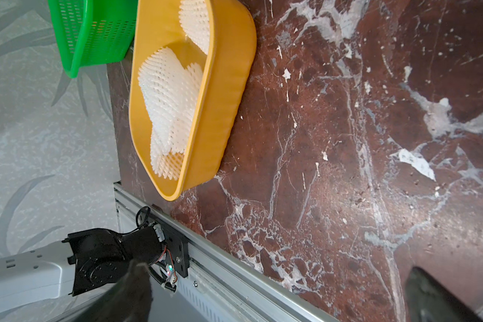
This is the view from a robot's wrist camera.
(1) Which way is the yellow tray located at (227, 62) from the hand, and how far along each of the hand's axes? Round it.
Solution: Left by 2 inches, up by 1 inch and forward by 7 inches
